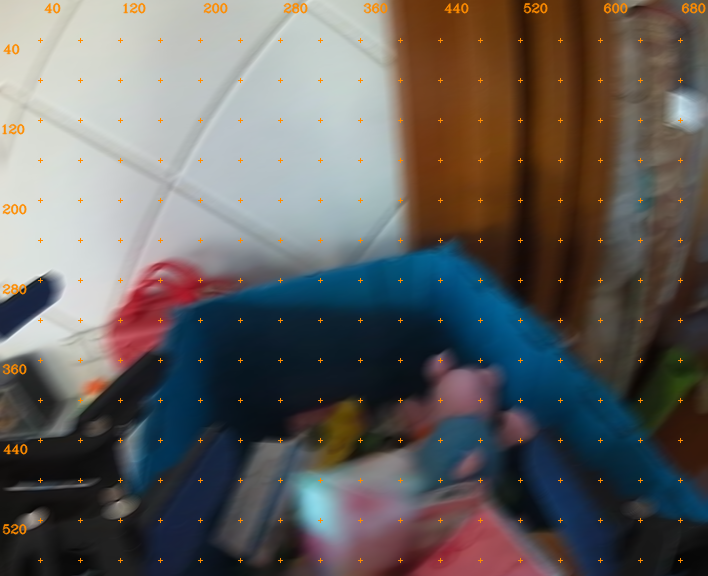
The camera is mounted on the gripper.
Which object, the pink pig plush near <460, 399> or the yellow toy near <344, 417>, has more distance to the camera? yellow toy
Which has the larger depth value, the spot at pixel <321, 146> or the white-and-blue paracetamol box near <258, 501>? spot at pixel <321, 146>
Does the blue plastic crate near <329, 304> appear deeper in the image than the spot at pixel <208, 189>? nope
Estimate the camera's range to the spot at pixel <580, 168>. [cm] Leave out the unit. 64.0
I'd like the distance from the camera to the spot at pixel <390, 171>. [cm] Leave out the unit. 72.0
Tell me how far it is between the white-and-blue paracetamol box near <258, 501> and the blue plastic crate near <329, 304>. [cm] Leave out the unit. 28.8
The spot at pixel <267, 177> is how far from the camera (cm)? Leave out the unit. 67.1
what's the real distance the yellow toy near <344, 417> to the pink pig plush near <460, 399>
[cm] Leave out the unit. 16.8
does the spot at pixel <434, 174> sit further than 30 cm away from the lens yep
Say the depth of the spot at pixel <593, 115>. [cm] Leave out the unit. 56.8
